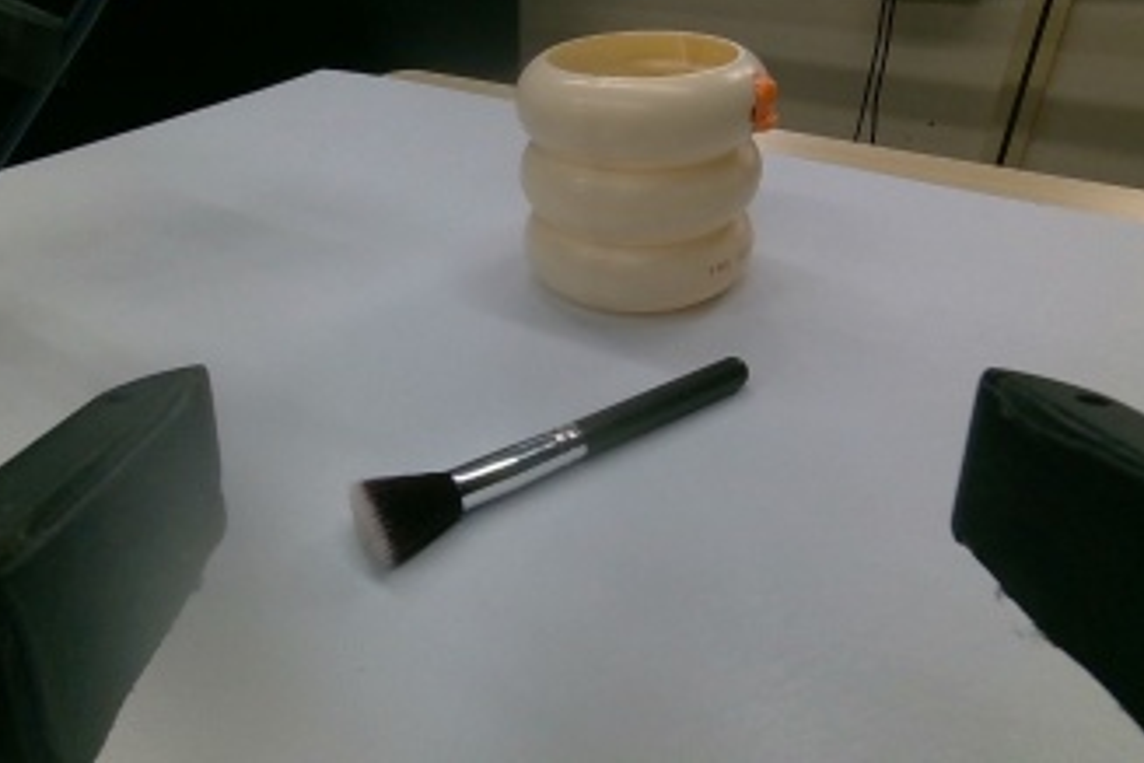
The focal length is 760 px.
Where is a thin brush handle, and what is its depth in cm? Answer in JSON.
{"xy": [498, 474], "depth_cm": 23.5}
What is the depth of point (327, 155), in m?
0.517
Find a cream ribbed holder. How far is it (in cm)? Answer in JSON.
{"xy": [645, 103], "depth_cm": 27.2}
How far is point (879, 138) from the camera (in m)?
1.458
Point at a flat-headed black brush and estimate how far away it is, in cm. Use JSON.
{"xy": [411, 509], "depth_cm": 22.0}
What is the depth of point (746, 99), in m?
0.284
